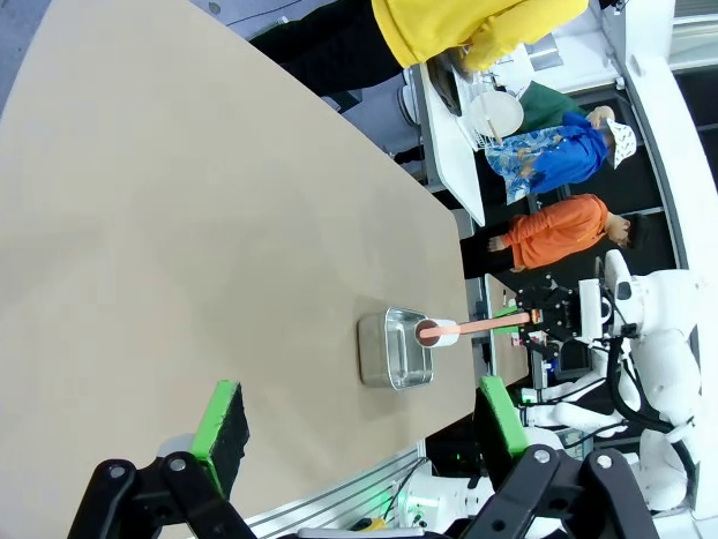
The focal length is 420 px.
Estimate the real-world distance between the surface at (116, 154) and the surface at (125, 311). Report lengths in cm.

14.1

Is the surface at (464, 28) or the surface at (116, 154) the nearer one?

surface at (116, 154)

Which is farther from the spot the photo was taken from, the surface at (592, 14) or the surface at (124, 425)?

surface at (592, 14)

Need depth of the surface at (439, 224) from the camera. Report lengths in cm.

111.2

